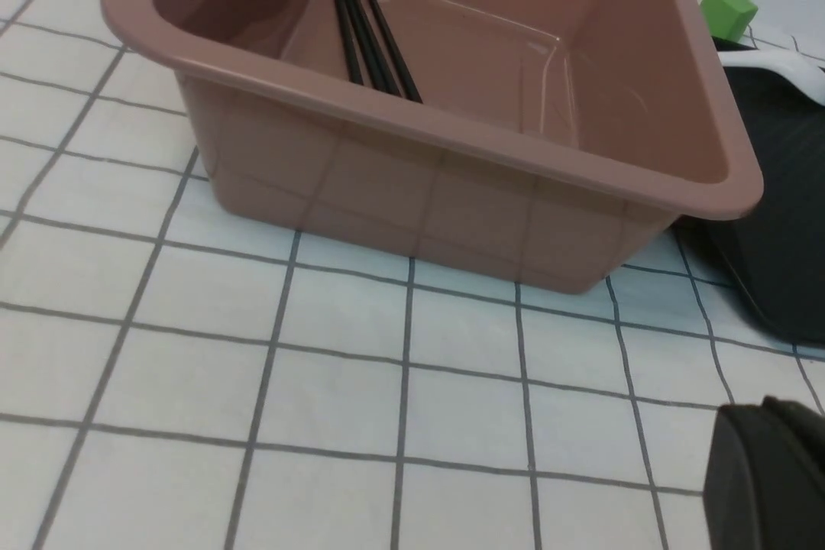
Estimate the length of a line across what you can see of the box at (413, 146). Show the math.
True size ≈ 20.6 cm
Opposite edges: (197, 146), (752, 146)
Size in pixels = 752 - 197 = 555 px
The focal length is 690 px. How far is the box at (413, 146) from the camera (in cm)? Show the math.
Depth = focal length × true size / size in pixels = 690 × 20.6 / 555 = 25.6 cm
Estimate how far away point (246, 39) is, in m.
0.308
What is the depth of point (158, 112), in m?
0.303
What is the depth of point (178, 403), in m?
0.219
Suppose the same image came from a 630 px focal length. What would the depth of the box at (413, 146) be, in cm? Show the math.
Depth = focal length × true size / size in pixels = 630 × 20.6 / 555 = 23.4 cm
